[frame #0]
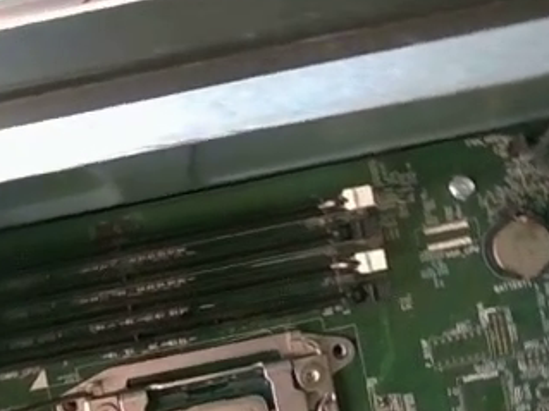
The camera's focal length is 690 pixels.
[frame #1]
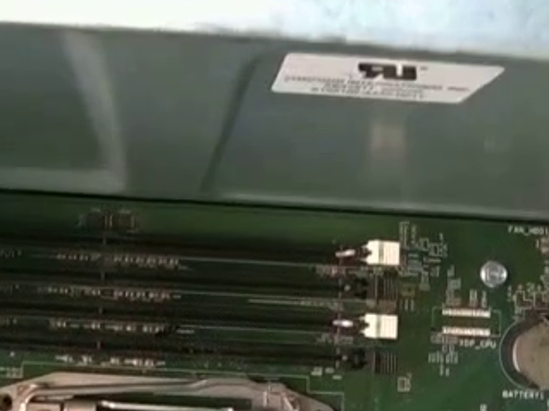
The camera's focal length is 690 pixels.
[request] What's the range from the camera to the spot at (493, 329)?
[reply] 0.217 m
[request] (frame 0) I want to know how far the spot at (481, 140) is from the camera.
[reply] 0.248 m
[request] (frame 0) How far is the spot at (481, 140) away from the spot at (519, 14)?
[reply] 0.161 m
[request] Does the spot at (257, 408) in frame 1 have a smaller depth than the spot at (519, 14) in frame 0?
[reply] no
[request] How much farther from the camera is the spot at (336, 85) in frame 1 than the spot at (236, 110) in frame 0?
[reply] 0.021 m
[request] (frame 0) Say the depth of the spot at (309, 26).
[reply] 0.087 m
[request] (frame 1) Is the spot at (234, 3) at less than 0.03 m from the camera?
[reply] no
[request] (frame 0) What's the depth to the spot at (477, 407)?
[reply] 0.240 m
